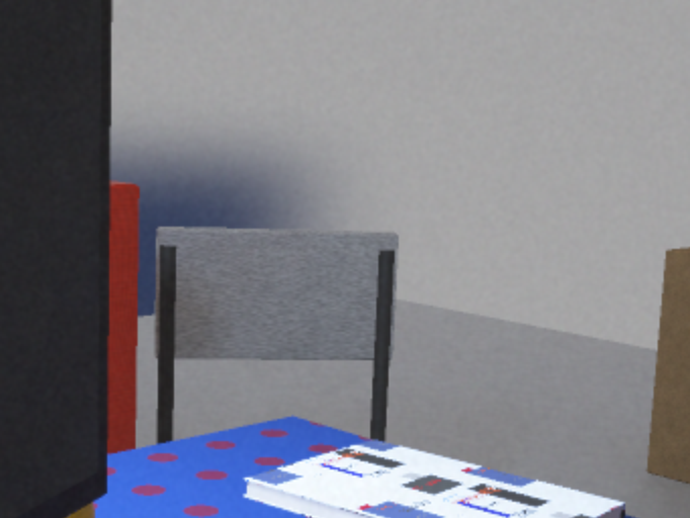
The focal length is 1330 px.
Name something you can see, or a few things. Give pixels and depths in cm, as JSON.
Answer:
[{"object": "book", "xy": [425, 494], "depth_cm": 92.1}]

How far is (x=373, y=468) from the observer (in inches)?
38.53

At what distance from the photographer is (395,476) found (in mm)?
961

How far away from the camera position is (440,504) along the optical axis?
0.900 meters

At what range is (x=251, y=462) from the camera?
1.028 meters

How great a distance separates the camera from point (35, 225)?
45.9cm

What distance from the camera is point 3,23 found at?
0.432 meters
